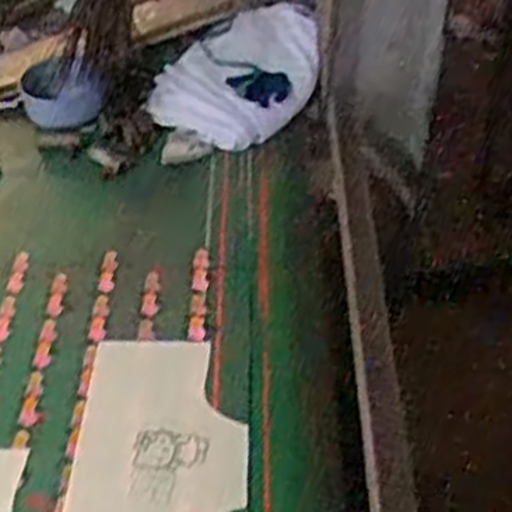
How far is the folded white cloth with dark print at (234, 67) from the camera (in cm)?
116.0
